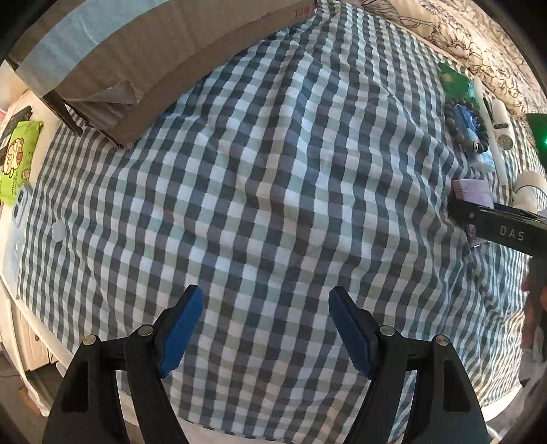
I need the actual distance from the spot at pixel (434, 259) to the spot at pixel (270, 364), not the on-screen one. Give it in cm. Return JSON.
=> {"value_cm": 15.7}
Between the spot at pixel (432, 164) and the spot at pixel (334, 157), what's the distance? Give it in cm. Return JSON.
=> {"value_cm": 9.9}
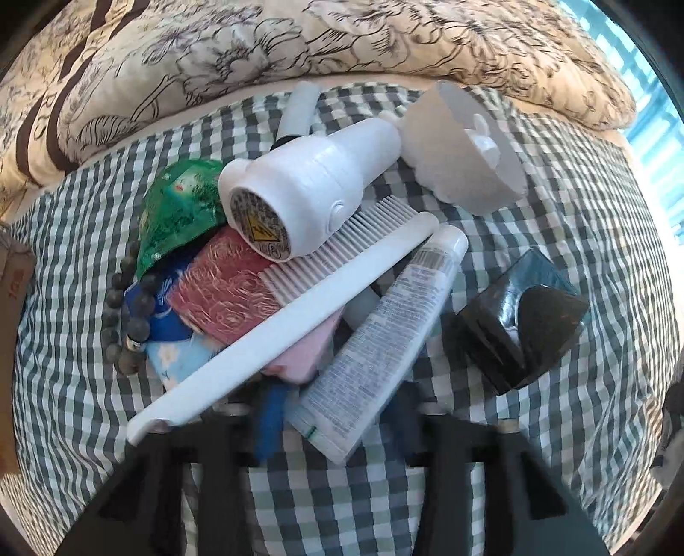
I need the actual distance from the spot at pixel (291, 362) to the spot at pixel (313, 401), not the on-screen one. Give it in cm. Return JSON.
=> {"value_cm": 1.8}
Between the spot at pixel (251, 293) and the spot at pixel (378, 263), what's the distance? Give it in cm. Return JSON.
=> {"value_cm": 5.8}
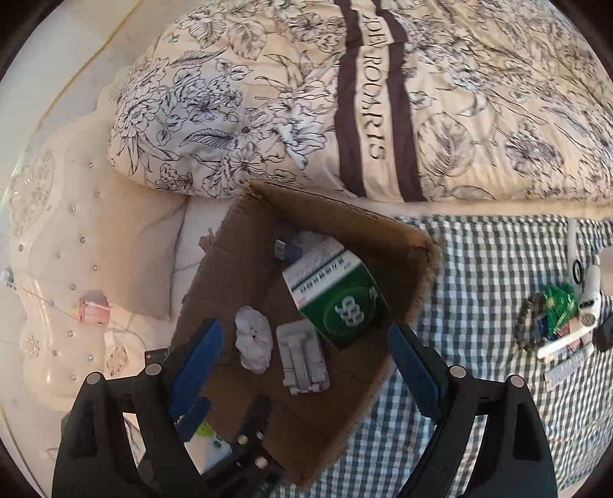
I need the actual distance from the spot at pixel (143, 156) to the spot at pixel (234, 86), not the on-screen one. Give it in cm. Return JSON.
=> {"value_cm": 23.3}
Between the spot at pixel (407, 133) and the spot at pixel (128, 353), what's the distance? Give it in cm. Return JSON.
=> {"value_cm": 82.7}
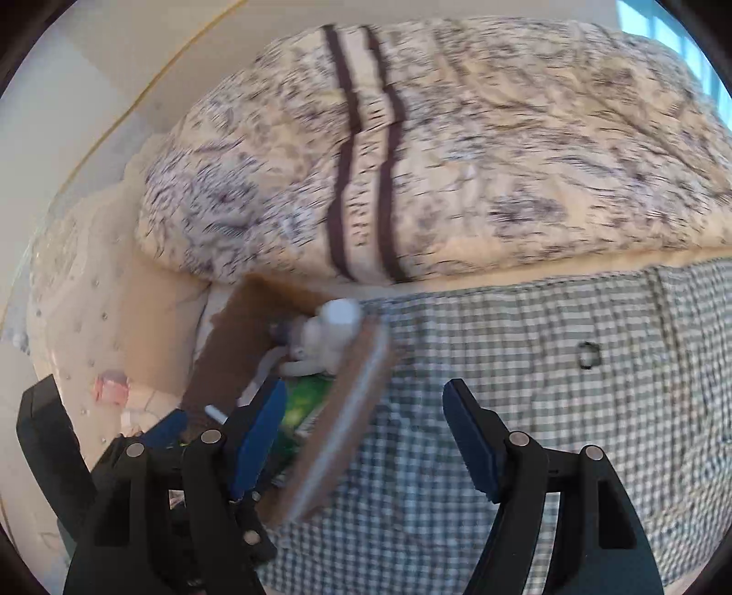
I need the actual distance from the spot at pixel (166, 159) to the spot at pixel (361, 80), not the on-screen one. Give it in cm. Return JSON.
=> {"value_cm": 48.9}
Between the spot at pixel (164, 339) and the spot at pixel (398, 370), what's the distance? Give it in cm. Return JSON.
=> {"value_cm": 57.9}
